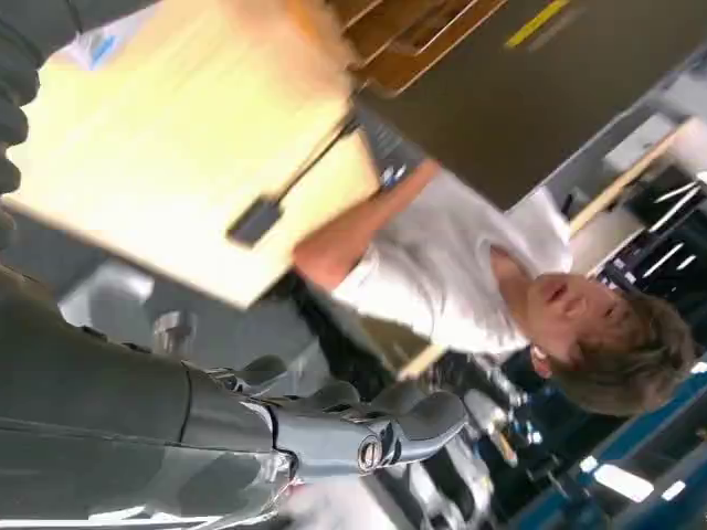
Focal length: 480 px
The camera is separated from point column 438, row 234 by 29.9 in.
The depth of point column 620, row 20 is 17.8 in.
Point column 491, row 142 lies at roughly 17.4 in from the camera.
